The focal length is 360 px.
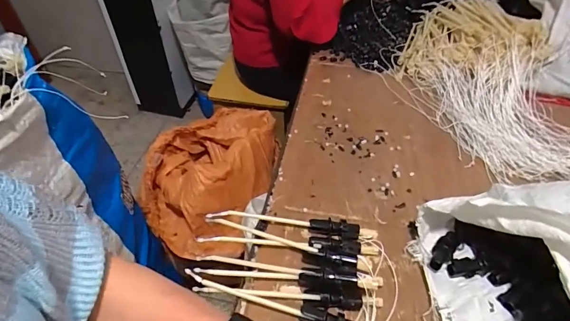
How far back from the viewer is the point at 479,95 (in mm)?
669

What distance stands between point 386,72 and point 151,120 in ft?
3.831

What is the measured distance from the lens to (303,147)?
60.2cm

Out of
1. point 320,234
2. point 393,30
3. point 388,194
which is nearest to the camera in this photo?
point 320,234

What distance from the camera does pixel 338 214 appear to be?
1.665 ft

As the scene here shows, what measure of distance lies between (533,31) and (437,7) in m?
0.243

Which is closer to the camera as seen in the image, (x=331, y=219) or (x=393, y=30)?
(x=331, y=219)

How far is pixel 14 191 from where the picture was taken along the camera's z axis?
259mm

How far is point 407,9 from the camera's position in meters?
0.941

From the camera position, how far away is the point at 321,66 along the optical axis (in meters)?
0.779

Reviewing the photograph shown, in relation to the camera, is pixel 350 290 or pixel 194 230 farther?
pixel 194 230

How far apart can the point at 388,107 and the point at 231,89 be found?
0.649m

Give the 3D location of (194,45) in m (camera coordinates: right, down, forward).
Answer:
(-0.323, -0.410, 1.280)

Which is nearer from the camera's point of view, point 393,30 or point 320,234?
point 320,234

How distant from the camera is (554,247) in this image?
33.9 centimetres

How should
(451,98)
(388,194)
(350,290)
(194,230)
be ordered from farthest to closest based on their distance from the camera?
1. (194,230)
2. (451,98)
3. (388,194)
4. (350,290)

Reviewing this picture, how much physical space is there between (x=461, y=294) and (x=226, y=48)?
1110mm

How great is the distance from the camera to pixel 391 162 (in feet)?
1.894

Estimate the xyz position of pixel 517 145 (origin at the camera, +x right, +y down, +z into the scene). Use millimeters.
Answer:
(380, -25, 587)

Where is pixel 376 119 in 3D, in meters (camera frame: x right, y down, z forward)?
(0.165, -0.074, 0.647)

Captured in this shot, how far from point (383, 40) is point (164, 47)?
3.064 feet

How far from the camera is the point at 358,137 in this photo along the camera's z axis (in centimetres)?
61.9

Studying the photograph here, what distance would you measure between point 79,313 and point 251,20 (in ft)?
2.509
